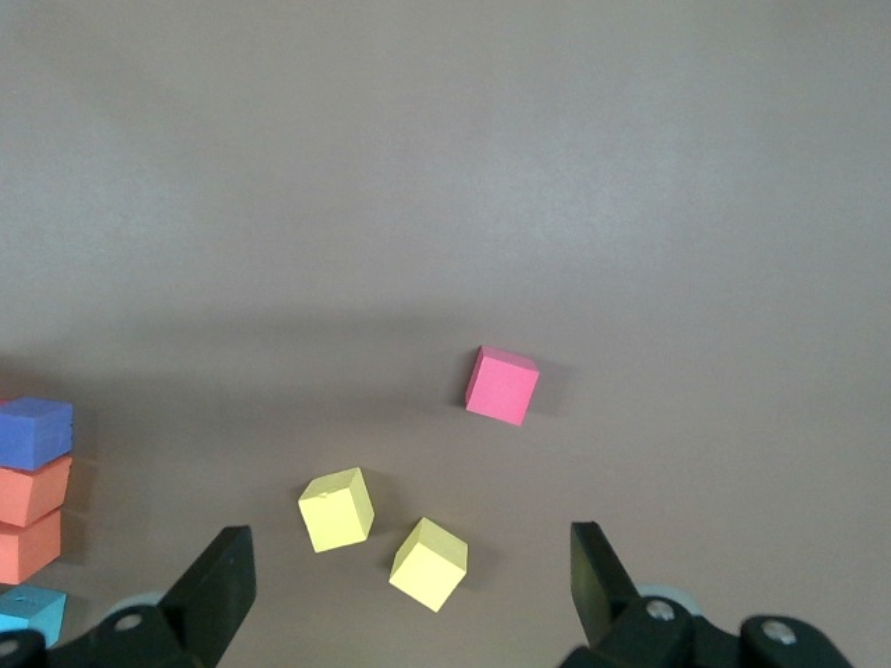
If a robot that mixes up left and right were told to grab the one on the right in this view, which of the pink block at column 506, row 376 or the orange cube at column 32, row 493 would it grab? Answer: the orange cube
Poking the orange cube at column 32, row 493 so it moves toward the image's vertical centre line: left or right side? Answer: left
